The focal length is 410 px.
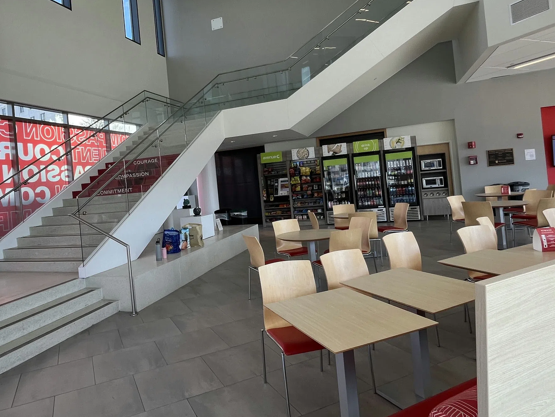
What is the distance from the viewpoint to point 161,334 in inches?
160

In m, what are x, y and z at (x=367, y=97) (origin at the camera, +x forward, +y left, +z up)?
(11.21, -2.36, 3.02)

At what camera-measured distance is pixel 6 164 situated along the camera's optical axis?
22.4ft

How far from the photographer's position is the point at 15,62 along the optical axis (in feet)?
22.8

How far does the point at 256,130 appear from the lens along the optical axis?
918 cm

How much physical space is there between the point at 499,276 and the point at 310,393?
7.42 ft

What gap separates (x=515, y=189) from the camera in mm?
10324

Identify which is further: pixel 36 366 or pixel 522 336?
pixel 36 366

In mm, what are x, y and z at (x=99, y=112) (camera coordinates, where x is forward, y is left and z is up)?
(9209, 4304, 2296)

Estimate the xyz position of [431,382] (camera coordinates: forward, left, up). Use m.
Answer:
(2.94, -0.98, -1.12)

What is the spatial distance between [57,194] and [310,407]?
6424 millimetres

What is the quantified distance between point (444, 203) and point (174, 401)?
971 cm

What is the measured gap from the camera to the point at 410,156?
1111 cm

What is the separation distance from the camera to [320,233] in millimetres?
5397

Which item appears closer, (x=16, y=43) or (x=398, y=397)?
(x=398, y=397)

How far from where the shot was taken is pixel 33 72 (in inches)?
289

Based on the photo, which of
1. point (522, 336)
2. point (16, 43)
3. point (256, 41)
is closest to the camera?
point (522, 336)

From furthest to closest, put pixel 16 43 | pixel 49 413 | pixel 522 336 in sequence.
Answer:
pixel 16 43
pixel 49 413
pixel 522 336

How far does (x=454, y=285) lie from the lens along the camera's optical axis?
106 inches

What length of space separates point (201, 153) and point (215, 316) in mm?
4410

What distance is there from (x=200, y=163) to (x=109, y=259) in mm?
3335

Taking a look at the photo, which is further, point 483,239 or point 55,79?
point 55,79

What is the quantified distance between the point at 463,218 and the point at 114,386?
5.90m
